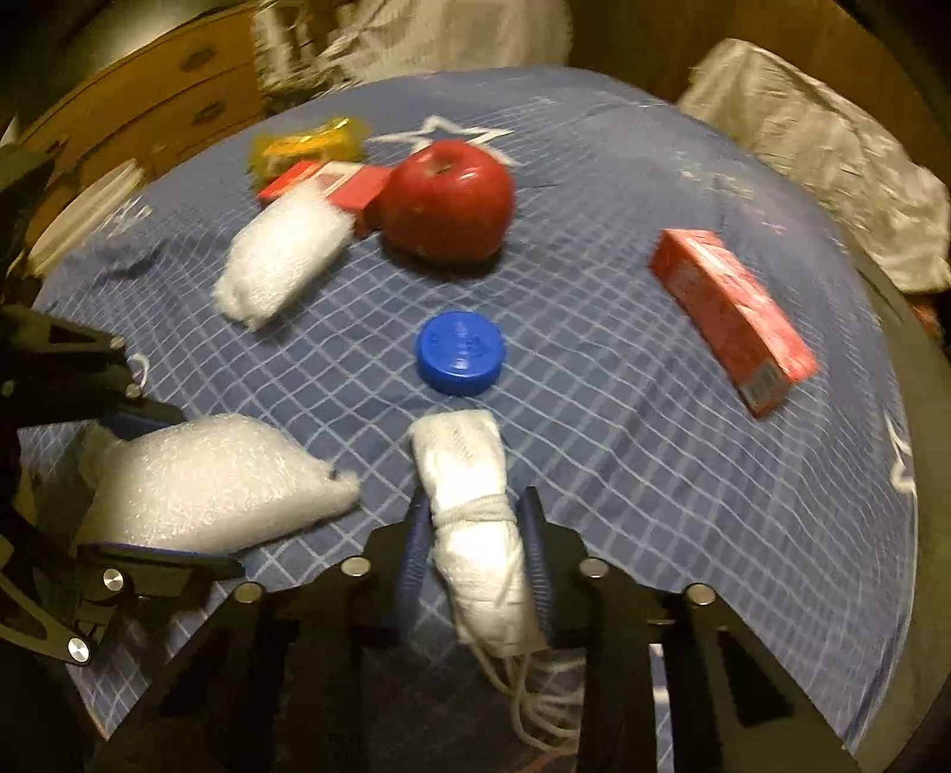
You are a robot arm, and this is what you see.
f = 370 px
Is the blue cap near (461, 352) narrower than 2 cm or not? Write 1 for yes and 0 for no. 0
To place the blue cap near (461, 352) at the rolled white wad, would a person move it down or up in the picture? down
